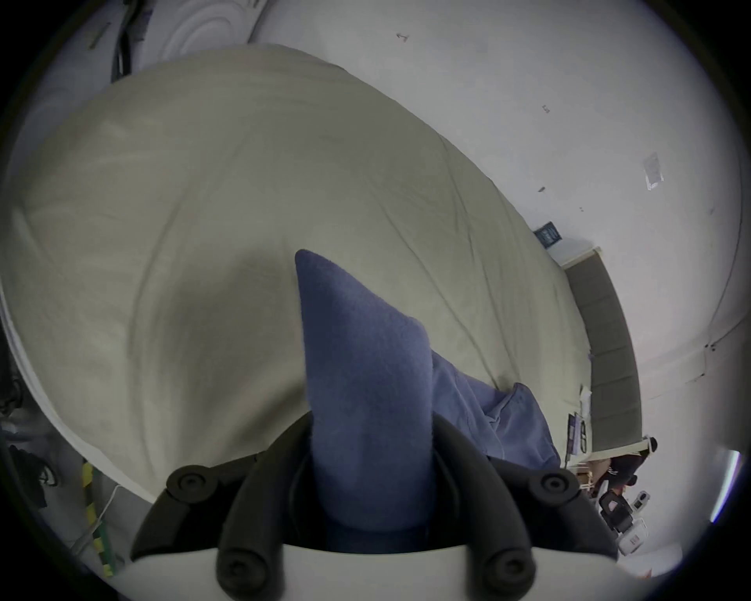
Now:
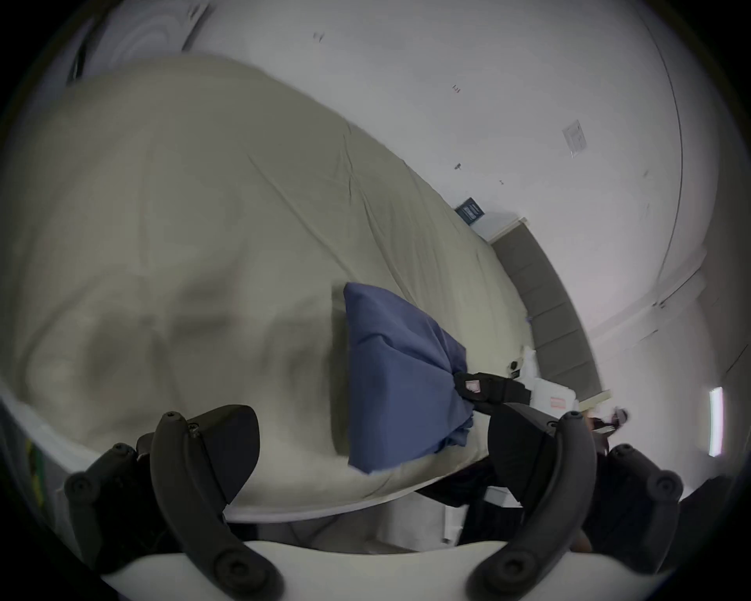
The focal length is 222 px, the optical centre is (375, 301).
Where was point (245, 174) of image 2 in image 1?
[393, 246]
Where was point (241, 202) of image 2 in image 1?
[400, 288]
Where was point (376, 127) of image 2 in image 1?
[466, 144]
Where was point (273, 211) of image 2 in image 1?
[425, 295]
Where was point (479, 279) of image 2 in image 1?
[557, 320]
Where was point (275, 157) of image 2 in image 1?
[410, 216]
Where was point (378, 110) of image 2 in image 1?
[468, 127]
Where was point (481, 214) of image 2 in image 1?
[558, 238]
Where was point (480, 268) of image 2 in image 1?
[557, 307]
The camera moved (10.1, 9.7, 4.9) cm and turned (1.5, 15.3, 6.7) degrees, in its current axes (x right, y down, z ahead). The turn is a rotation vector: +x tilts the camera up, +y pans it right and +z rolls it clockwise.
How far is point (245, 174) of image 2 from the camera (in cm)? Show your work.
Match in image 1: (393, 246)
Lens distortion: too large to triangulate
Estimated depth: about 21.0 cm
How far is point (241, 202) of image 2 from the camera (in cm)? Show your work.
Match in image 1: (400, 288)
Lens distortion: too large to triangulate
Estimated depth: about 19.1 cm
